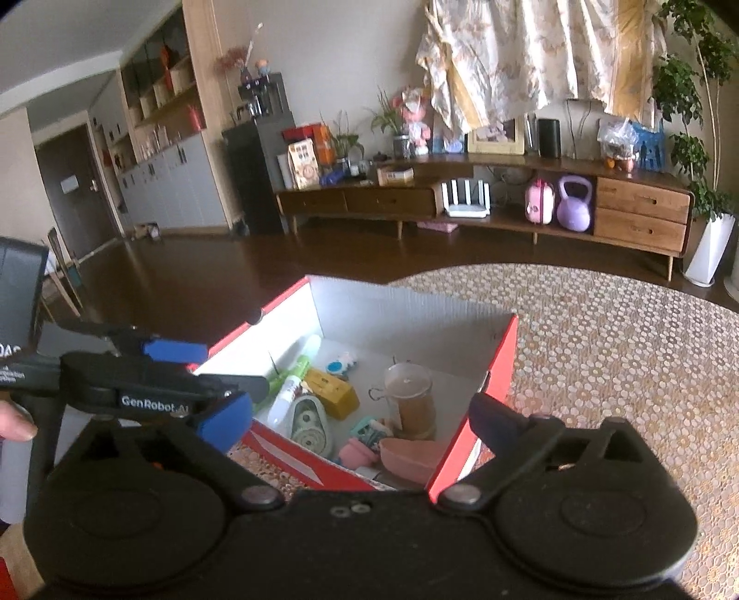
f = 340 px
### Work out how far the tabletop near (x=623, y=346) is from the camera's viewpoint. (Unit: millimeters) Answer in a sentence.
In camera coordinates, the tabletop near (x=623, y=346) has a depth of 374 millimeters.

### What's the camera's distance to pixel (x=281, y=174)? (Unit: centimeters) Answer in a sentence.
From the lens, pixel (x=281, y=174) is about 226.4 centimeters away.

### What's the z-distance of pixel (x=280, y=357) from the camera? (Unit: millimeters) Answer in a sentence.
The camera sees pixel (x=280, y=357) at a depth of 445 millimeters.

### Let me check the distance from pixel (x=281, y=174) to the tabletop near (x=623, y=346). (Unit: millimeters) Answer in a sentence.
The direct distance between pixel (x=281, y=174) and the tabletop near (x=623, y=346) works out to 2353 millimeters.

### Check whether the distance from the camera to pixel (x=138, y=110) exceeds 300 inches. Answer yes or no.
no

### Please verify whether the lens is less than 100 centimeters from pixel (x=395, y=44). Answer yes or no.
no

